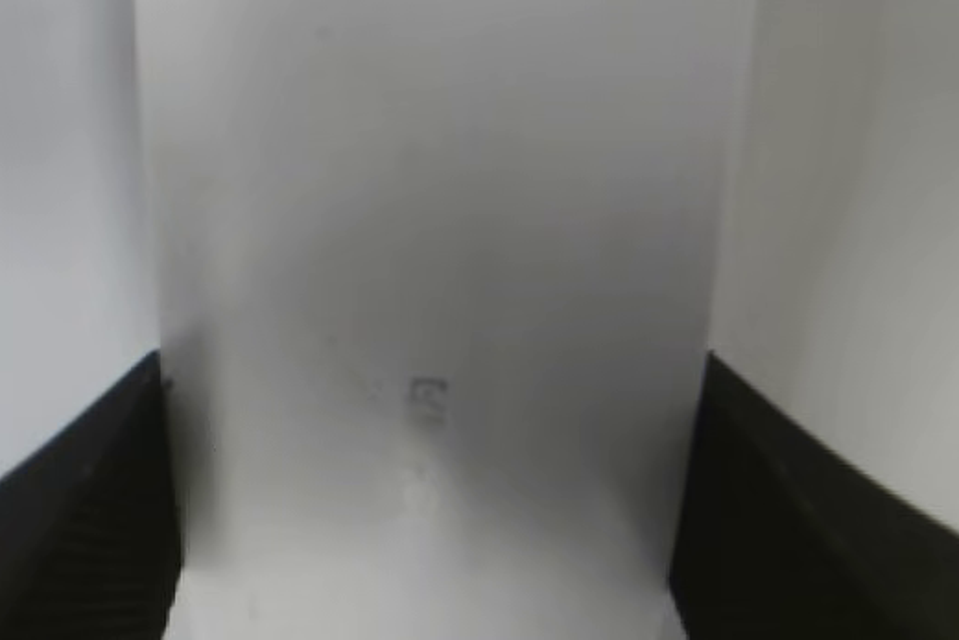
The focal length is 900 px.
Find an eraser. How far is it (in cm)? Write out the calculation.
Location: (445, 163)
Opposite edges: (159, 260), (714, 260)
Span in pixels = 714 − 159 = 555 px
Physical span ≈ 5.9 cm
Distance = focal length × physical span / span in pixels = 900 × 5.9 / 555 = 9.6 cm
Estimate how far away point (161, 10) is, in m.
0.088
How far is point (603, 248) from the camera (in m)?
0.094
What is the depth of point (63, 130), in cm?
13.9
